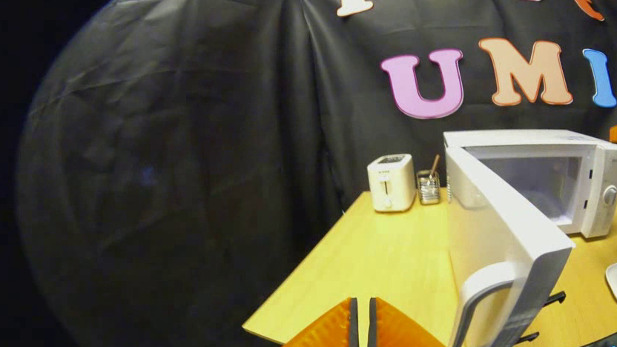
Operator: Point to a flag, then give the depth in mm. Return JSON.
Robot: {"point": null, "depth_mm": null}
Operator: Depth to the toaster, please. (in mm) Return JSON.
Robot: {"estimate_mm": 628}
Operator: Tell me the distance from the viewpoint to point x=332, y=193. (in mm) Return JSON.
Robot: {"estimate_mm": 979}
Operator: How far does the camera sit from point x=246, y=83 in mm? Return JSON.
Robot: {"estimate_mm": 671}
